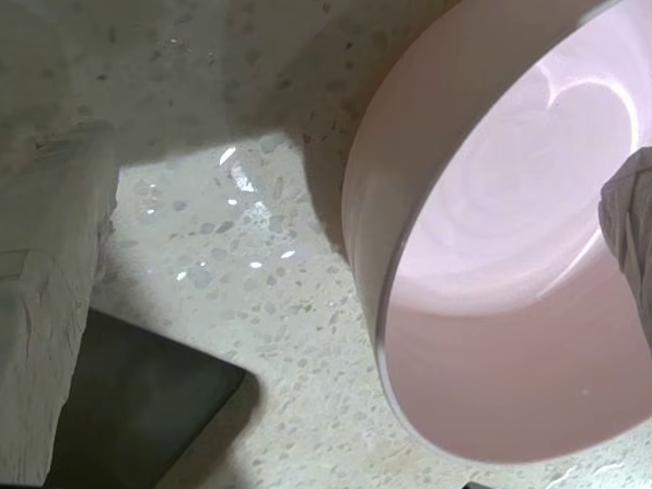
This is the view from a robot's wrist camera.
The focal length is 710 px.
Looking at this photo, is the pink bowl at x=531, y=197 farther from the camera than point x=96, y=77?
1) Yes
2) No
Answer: 1
